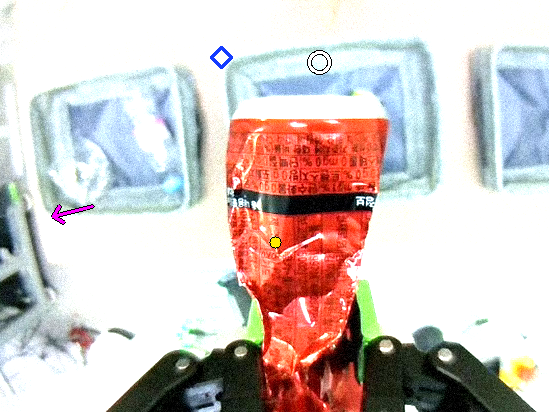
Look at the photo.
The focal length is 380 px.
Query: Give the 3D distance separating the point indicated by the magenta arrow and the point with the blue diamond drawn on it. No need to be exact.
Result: 39 cm
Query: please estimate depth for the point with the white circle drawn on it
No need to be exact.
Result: 53 cm
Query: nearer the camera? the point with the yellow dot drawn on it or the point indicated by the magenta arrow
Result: the point with the yellow dot drawn on it
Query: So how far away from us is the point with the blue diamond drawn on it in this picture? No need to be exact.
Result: 55 cm
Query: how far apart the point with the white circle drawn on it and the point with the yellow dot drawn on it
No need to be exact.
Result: 48 cm
